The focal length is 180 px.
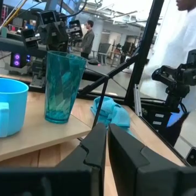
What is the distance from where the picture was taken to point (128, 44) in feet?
15.416

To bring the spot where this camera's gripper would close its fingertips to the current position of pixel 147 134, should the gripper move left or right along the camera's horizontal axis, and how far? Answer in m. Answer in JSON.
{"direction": "right", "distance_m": 0.148}

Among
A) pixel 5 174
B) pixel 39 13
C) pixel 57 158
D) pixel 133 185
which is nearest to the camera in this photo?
pixel 5 174

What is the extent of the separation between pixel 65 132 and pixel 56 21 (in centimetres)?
32.6

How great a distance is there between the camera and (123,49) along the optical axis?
15.618ft

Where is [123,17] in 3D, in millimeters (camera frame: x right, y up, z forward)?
(636, 2047, 4498)

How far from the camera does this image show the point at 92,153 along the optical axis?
0.217 ft

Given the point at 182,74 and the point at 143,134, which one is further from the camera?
the point at 182,74

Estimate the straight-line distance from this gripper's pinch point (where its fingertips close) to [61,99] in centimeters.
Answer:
32.6

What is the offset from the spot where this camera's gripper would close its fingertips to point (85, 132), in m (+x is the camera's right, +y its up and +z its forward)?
(-0.037, -0.063, 0.318)

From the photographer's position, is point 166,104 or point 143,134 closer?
point 143,134

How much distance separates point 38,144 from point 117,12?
4738 mm

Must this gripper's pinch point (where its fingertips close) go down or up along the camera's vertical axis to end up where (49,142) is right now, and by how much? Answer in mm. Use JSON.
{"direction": "down", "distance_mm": 71}

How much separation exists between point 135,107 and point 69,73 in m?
0.426

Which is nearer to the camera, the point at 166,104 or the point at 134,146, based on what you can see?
the point at 134,146

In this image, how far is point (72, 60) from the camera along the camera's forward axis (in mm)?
390

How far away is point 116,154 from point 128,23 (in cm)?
492.4

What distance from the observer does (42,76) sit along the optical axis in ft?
2.371

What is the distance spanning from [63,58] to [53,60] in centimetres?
2.6

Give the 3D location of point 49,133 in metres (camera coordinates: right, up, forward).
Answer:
(-0.107, -0.079, 0.386)

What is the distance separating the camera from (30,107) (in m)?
0.480

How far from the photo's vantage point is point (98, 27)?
15.074 feet

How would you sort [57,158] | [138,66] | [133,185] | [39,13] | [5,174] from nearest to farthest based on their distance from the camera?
[5,174]
[133,185]
[57,158]
[39,13]
[138,66]

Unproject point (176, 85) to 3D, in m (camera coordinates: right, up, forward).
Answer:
(0.379, 0.059, 0.867)

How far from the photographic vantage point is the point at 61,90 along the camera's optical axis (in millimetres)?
413

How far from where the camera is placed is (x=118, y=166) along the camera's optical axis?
0.258ft

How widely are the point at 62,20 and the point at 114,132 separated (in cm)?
51.6
